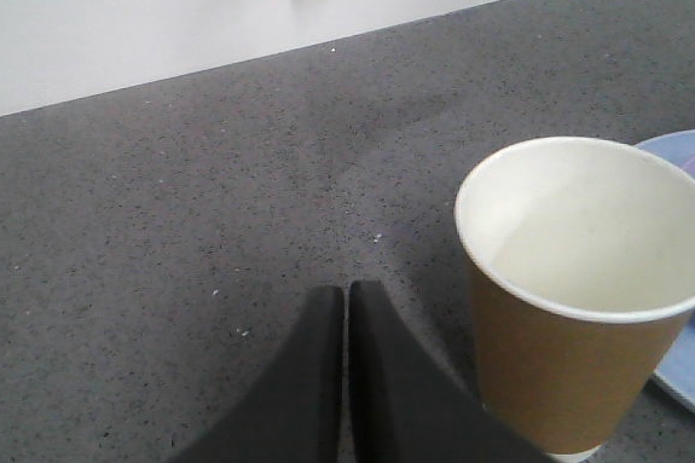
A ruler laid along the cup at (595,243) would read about 12.3 cm.
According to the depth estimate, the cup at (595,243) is 25.0 cm from the camera.
